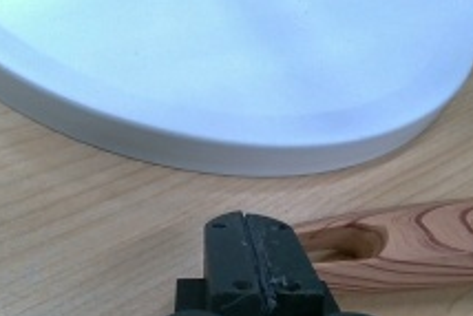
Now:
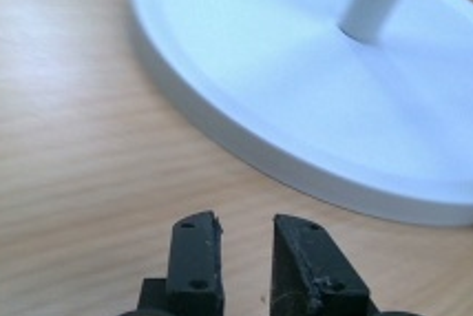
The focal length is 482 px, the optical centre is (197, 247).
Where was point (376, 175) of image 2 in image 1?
[195, 118]
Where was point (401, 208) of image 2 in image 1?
[231, 160]
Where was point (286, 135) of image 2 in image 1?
[67, 74]
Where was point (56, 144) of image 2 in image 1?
out of view
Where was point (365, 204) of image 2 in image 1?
[183, 159]
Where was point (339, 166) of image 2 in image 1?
[139, 111]
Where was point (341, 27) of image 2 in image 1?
out of view
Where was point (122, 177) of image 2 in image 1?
out of view
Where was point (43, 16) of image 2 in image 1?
out of view
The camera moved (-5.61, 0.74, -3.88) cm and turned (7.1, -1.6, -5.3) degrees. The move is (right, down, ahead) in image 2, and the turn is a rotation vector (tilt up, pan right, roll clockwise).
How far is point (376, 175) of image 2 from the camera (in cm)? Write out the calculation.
In image 1: (195, 118)
Lens distortion: small
Corrected for the turn = (195, 118) rotated by (-7.1, 1.6, 5.3) degrees = (217, 181)
Parallax in x = 217 - 376 = -159 px
Pixels from centre = 217 - 197 = 20 px
Depth = (focal length * move right - pixels from centre * move ahead) / parallax = (482 * (-5.61) - 20 * (-3.88)) / (-159) = (-2704.02 - (-77.6)) / (-159) = -2626.42 / (-159) = 16.5 cm
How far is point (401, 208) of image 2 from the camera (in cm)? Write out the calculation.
In image 1: (231, 160)
Lens distortion: small
Corrected for the turn = (231, 160) rotated by (-7.1, 1.6, 5.3) degrees = (249, 224)
Parallax in x = 249 - 401 = -152 px
Pixels from centre = 249 - 197 = 52 px
Depth = (focal length * move right - pixels from centre * move ahead) / parallax = (482 * (-5.61) - 52 * (-3.88)) / (-152) = (-2704.02 - (-201.76)) / (-152) = -2502.26 / (-152) = 16.5 cm
